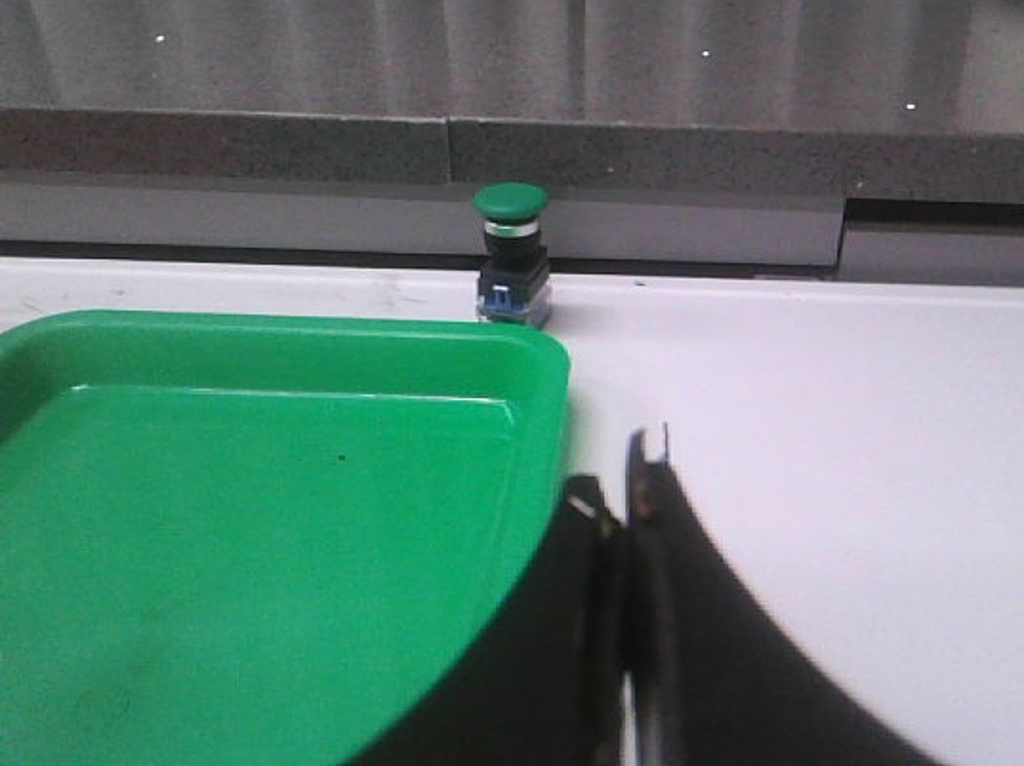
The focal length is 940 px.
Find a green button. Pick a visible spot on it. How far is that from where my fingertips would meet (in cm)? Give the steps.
Where the fingertips would meet: at (628, 544), depth ≈ 11.7 cm
Green button: at (512, 252), depth ≈ 46.9 cm
Forward = object depth - fingertip depth = 46.9 - 11.7 = 35.2 cm
Right of the fingertips ≈ -4.9 cm
Down from the fingertips ≈ -4.9 cm
Distance = sqrt(forward^2 + right^2 + down^2) = sqrt(35.2^2 + (-4.9)^2 + (-4.9)^2) = 35.9 cm
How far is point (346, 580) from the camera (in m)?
0.338
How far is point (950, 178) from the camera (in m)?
0.511
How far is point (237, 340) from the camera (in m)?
0.434
